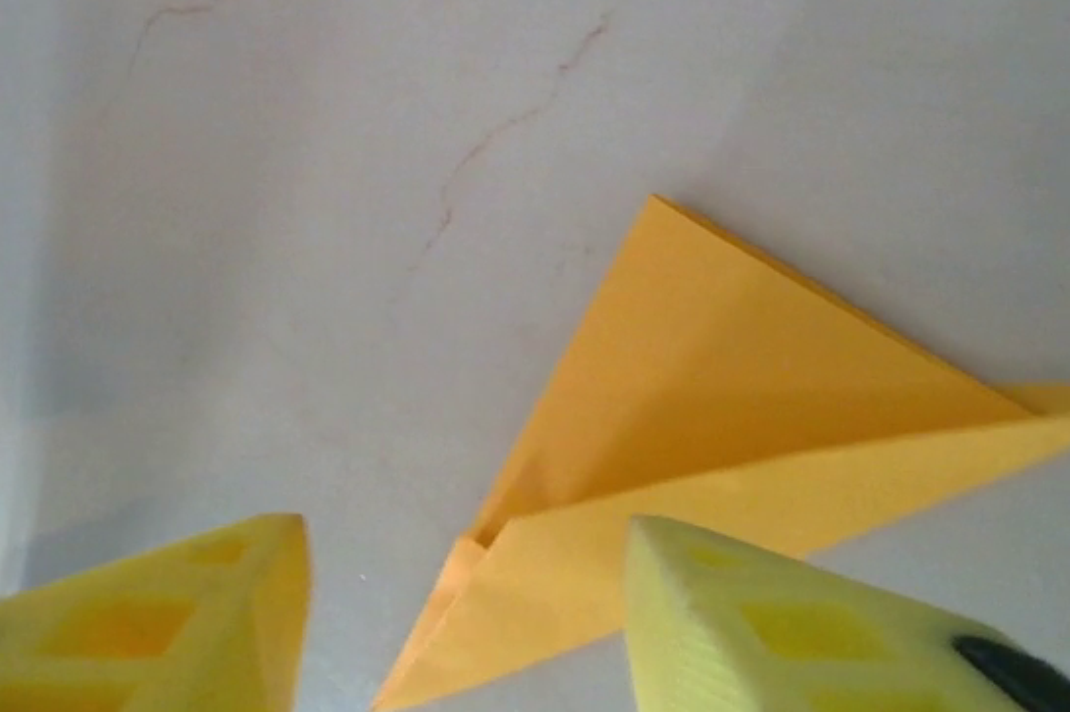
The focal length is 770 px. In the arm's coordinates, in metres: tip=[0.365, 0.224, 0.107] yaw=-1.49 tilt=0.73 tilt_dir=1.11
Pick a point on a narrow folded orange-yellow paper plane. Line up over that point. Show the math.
Narrow folded orange-yellow paper plane: at (754, 434)
Going straight down, the gripper lands at: (725, 395)
Gap right in the image ≈ 0.006 m
Gap up in the image ≈ -0.008 m
Image right, in the arm's axes = (cos(yaw), sin(yaw)) = (cos(-1.49), sin(-1.49)) = (0.081, -0.997)
Image up, in the arm's axes = (-sin(yaw), cos(yaw)) = (0.997, 0.081)
Move = gap right · image right + gap up · image up = 0.006 · (0.081, -0.997) + (-0.008) · (0.997, 0.081) = (-0.007, -0.007) m
Goal = tip + move = (0.365, 0.224) + (-0.007, -0.007) = (0.358, 0.217) m
Length of the move = √((-0.007)² + (-0.007)²) = 0.010 m
Lined up to begin with (within 0.02 m)? 0.010 < 0.02, so yes
